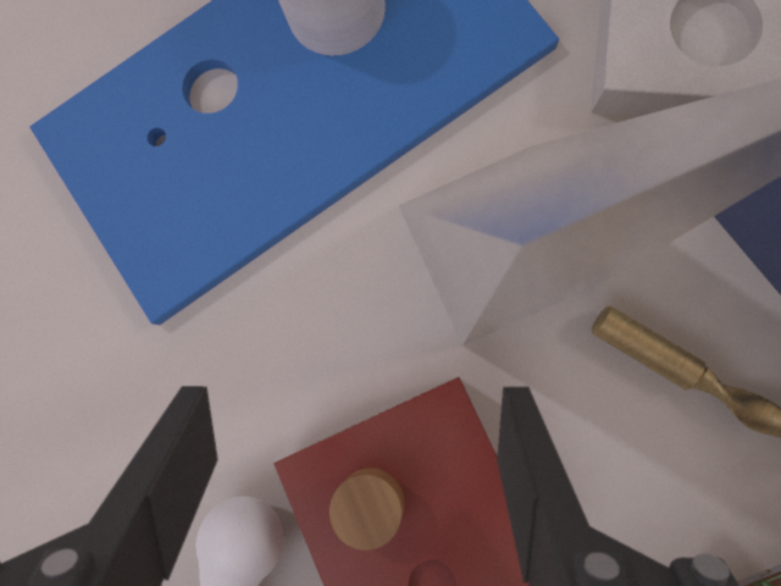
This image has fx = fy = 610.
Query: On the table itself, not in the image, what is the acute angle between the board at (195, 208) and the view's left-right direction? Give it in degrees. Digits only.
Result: 35
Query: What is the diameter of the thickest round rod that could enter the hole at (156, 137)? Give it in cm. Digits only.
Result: 0.8
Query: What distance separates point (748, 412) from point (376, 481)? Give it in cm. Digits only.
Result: 13.6
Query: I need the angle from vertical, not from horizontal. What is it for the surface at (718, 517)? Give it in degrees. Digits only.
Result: 90
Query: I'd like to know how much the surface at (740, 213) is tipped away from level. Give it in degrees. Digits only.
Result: 90
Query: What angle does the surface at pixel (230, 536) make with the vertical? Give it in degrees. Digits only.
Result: 70
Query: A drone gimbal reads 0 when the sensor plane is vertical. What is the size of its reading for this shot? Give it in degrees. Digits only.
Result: 81
